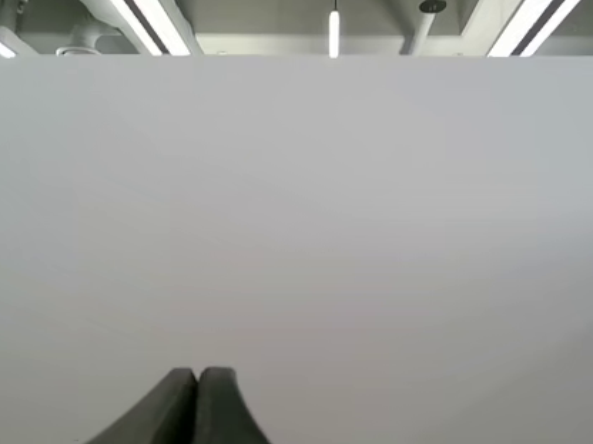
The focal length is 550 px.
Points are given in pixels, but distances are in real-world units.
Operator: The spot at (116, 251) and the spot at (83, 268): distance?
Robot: 0.044m
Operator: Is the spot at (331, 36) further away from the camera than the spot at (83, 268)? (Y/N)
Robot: Y
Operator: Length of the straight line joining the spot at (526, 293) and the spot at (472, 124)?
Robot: 0.190m
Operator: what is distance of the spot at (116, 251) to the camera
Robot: 0.623m
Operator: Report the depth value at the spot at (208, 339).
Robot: 0.605m
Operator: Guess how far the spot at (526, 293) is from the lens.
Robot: 0.576m
